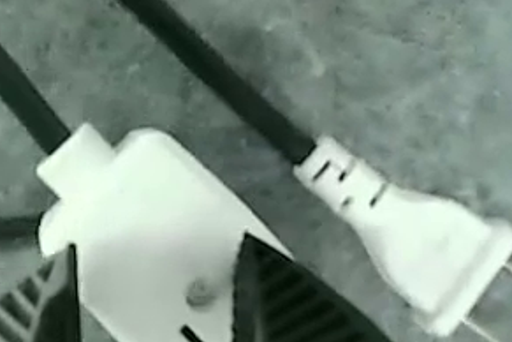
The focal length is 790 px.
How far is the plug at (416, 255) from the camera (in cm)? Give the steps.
Physical size ≈ 1.9 cm
Endpoints: (399, 294), (444, 198)
Size in the image = √((444 - 399)² + (294 - 198)²) = 106 px
Distance from the camera = focal length · physical size / size in the image = 790 · 1.9 / 106 = 14.2 cm
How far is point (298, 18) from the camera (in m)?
0.147
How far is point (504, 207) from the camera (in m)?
0.153
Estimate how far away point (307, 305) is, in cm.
10.5
